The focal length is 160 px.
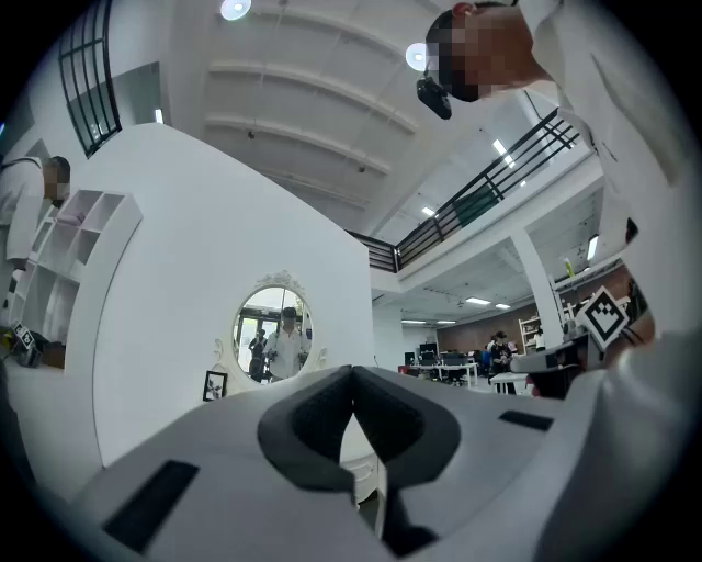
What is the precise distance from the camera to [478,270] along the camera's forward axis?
9.922ft

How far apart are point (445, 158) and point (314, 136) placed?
333.9cm

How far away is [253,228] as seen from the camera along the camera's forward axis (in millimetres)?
1048

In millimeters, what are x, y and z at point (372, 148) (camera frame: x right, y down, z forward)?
(667, -3785, 3891)

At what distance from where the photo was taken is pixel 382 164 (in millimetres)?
4283

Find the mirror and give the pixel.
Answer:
[273, 332]

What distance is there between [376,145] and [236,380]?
5499 millimetres

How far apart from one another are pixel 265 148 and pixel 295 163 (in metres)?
0.935

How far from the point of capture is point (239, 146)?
3.301 meters

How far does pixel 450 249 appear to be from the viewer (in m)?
2.474

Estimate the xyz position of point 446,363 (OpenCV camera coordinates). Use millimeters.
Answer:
(3414, 2819, 4930)

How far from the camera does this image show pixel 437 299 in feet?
14.389

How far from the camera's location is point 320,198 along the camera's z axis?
501.8cm

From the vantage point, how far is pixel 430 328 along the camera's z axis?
581.5cm

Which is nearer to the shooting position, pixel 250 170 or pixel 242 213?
pixel 242 213

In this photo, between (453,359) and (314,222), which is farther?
(453,359)

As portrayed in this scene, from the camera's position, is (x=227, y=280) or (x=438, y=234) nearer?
(x=227, y=280)

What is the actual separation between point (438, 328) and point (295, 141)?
25.472 ft
